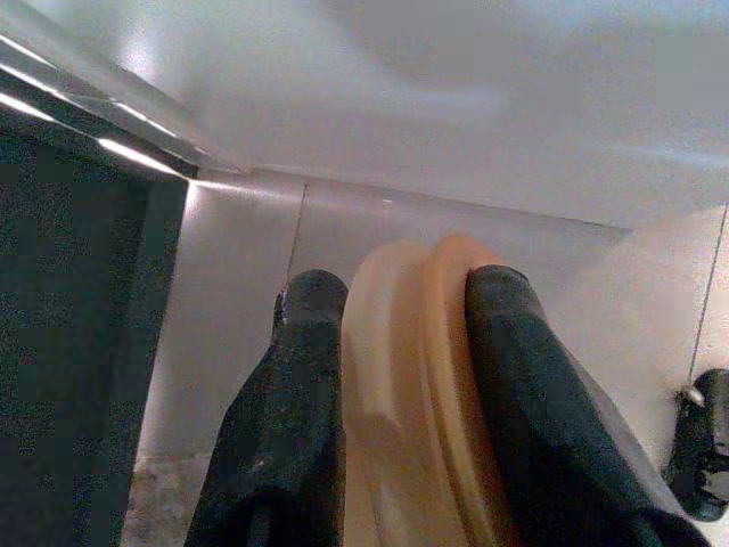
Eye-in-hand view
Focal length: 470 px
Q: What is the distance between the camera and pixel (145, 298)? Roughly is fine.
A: 66 centimeters
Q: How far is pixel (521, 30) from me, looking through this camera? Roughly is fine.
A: 19 centimeters
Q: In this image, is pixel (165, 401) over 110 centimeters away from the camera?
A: no
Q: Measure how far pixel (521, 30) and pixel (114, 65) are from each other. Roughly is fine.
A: 30 centimeters
